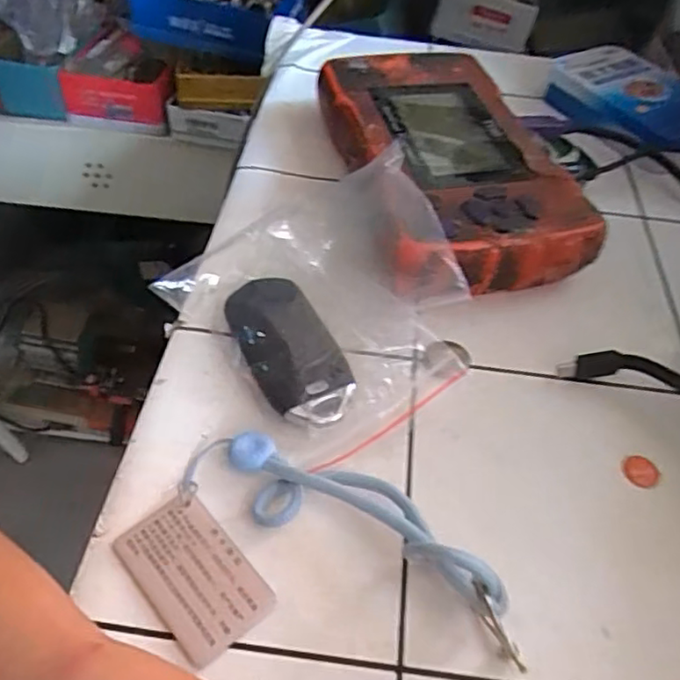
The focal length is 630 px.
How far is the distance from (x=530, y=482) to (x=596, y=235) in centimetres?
11.6

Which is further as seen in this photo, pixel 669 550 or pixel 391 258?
pixel 391 258

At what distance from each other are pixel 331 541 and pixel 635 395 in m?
0.14

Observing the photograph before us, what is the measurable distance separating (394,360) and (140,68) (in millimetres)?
512

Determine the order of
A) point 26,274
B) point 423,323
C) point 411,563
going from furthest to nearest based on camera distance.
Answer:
point 26,274
point 423,323
point 411,563

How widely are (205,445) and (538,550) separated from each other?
0.12 metres

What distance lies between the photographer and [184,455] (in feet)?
0.76

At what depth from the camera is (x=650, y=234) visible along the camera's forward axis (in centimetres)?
33.6

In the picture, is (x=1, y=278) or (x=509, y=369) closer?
(x=509, y=369)

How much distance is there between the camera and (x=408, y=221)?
0.872ft

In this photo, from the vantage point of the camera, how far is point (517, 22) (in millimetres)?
630

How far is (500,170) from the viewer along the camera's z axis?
0.30 metres

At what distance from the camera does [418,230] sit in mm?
264

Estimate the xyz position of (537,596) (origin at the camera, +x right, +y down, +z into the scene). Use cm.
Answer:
(6.4, 8.3, 20.5)

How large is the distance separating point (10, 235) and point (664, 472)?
0.93 metres

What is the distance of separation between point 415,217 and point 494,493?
4.55 inches

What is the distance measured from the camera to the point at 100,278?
3.205 ft

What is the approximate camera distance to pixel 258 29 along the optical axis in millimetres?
556

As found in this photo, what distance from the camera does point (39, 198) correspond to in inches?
26.92

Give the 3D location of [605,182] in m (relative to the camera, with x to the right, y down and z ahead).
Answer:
(0.146, -0.086, 0.345)

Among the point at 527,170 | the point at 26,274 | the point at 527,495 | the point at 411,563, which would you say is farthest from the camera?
the point at 26,274

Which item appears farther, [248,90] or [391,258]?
[248,90]

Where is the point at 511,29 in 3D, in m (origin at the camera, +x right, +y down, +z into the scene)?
(0.174, -0.315, 0.640)
